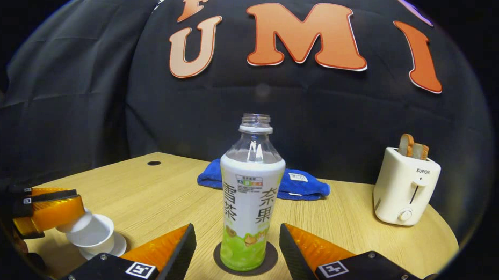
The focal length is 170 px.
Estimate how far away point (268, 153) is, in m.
0.13
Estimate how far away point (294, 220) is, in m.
0.29
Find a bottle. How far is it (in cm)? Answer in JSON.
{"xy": [251, 198], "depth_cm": 12.7}
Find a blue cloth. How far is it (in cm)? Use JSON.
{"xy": [301, 184], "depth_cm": 38.2}
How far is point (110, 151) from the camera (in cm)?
77.2
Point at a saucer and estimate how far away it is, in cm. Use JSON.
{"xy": [118, 249], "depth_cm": 16.4}
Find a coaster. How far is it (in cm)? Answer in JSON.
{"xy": [272, 262], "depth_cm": 18.4}
